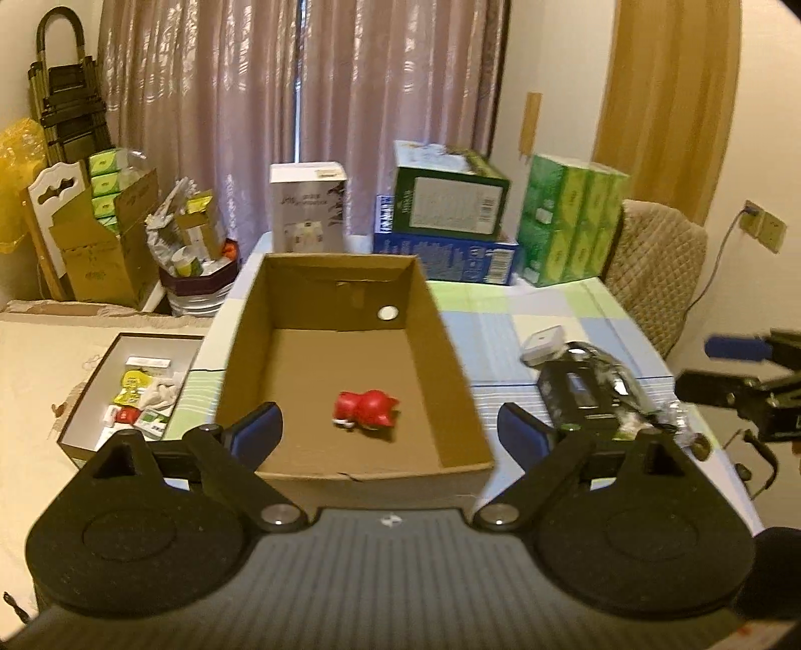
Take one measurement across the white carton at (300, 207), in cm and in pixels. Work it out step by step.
True size ≈ 13.2 cm
Opposite edges: (271, 208), (345, 207)
Size in pixels = √((345 - 271)² + (208 - 207)²) = 74 px
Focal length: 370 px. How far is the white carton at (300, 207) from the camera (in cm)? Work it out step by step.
Distance = focal length × true size / size in pixels = 370 × 13.2 / 74 = 66.0 cm
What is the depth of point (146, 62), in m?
1.127
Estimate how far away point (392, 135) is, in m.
1.498
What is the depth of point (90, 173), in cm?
99.4
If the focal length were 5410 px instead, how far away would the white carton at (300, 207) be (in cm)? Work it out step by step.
Distance = focal length × true size / size in pixels = 5410 × 13.2 / 74 = 965.0 cm
